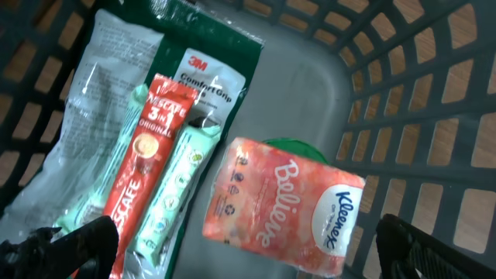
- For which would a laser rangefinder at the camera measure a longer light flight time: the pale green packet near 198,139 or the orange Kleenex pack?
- The pale green packet.
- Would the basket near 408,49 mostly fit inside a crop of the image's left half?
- No.
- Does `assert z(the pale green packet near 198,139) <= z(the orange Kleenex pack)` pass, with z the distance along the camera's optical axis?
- No.
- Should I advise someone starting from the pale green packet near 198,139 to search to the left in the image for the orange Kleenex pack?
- No.
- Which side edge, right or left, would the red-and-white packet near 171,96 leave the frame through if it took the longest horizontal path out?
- Right.
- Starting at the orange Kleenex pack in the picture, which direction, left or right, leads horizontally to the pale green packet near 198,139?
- Left.
